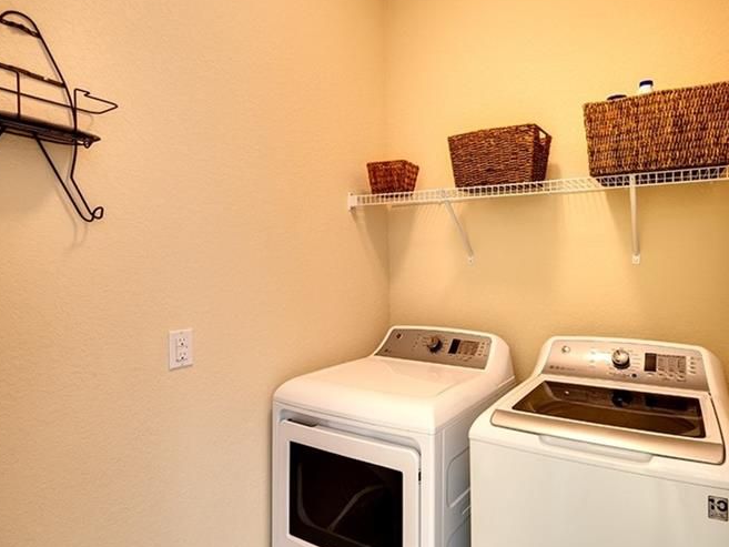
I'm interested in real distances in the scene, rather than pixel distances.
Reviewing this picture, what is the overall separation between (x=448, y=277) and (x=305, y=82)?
1072mm

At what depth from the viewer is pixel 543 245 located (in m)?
1.80

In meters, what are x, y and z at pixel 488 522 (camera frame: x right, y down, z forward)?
(0.37, 0.73, 1.16)

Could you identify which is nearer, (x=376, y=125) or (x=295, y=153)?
(x=295, y=153)

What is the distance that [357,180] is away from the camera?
2.12 meters

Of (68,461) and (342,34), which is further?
(342,34)

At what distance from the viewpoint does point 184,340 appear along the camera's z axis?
1460 mm

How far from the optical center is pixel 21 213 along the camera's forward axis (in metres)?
1.17

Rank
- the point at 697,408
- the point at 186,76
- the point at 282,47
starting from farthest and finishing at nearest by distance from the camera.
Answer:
the point at 282,47, the point at 186,76, the point at 697,408

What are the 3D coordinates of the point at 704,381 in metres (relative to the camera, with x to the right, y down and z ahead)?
(1.18, 0.37, 1.25)

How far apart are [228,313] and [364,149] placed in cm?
108

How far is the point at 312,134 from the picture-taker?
189cm

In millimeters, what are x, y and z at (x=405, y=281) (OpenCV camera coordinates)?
(241, 44, 2247)

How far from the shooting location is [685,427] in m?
1.00

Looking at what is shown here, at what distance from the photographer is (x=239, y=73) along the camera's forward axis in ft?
5.36

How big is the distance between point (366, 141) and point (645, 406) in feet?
5.62

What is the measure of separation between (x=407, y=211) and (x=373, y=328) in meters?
0.64

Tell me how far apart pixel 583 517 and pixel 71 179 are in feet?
5.21

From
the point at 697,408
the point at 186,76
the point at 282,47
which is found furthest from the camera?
the point at 282,47

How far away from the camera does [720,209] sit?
1372 mm

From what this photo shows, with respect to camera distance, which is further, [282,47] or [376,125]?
[376,125]

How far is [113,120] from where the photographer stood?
1.33 meters

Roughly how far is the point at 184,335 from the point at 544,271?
142 centimetres
